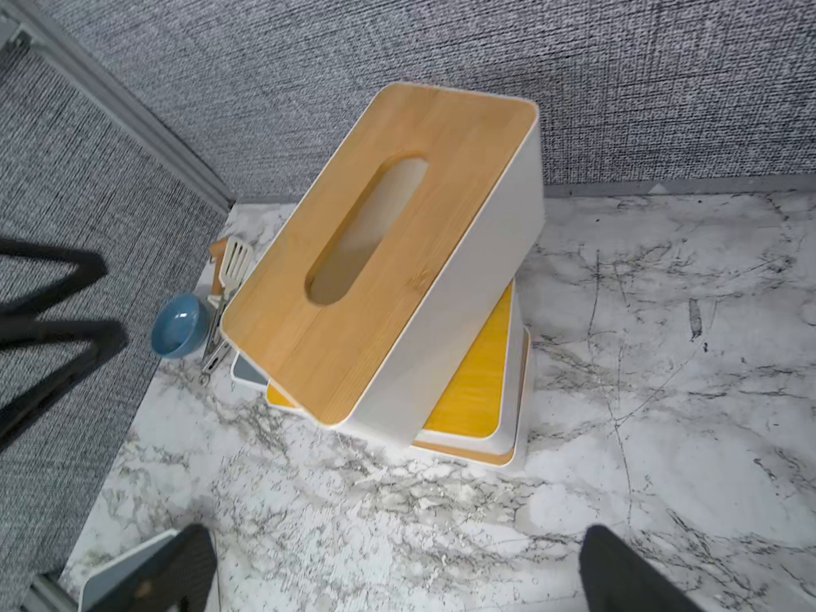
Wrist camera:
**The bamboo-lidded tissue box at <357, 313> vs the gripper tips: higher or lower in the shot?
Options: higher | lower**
higher

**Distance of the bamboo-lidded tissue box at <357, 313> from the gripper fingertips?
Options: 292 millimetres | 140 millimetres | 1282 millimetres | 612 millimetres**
140 millimetres

